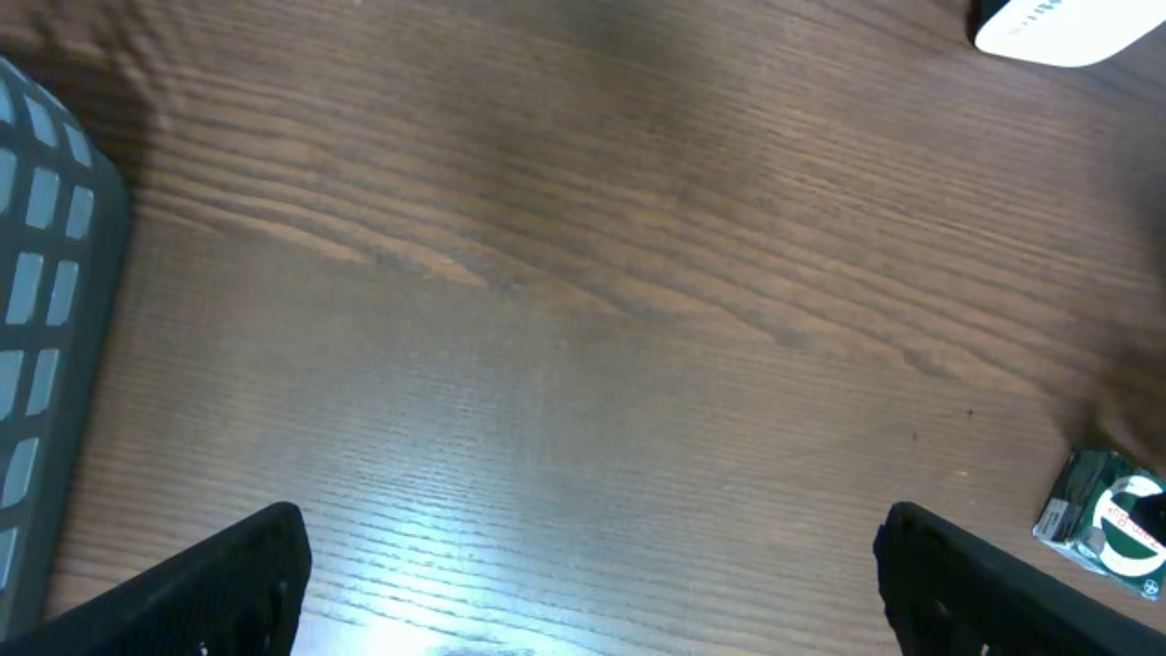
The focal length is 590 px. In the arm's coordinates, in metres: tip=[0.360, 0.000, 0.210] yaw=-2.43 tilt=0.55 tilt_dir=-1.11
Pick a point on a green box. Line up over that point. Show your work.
Green box: at (1086, 527)
Going straight down, the gripper lands at: (520, 424)
Error right in the picture ~ 0.318 m
Error up in the picture ~ -0.057 m
Picture right, in the arm's axes = (cos(yaw), sin(yaw)) = (cos(-2.43), sin(-2.43)) = (-0.757, -0.653)
Picture up, in the arm's axes = (-sin(yaw), cos(yaw)) = (0.653, -0.757)
Move = error right * picture right + error up * picture up = 0.318 * (-0.757, -0.653) + (-0.057) * (0.653, -0.757) = (-0.278, -0.165) m
Target = tip + move = (0.360, 0.000) + (-0.278, -0.165) = (0.082, -0.165) m
Distance to move = sqrt((-0.278)**2 + (-0.165)**2) = 0.323 m
Lined up before moving (within 0.02 m)? 0.323 >= 0.02, so no
